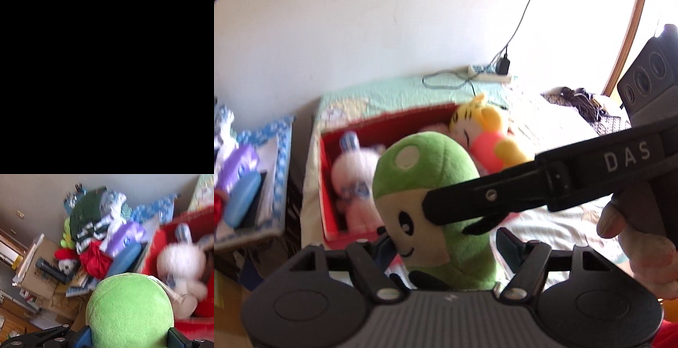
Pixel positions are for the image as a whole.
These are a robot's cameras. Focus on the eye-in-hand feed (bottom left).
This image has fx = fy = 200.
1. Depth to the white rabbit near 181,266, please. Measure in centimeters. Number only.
27.2
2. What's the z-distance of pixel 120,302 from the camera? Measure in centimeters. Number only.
12.6
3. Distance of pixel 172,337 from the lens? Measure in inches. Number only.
4.3
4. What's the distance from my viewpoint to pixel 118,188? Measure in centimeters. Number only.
94.4
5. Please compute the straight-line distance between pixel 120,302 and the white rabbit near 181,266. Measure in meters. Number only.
0.177
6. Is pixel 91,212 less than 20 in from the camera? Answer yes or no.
No
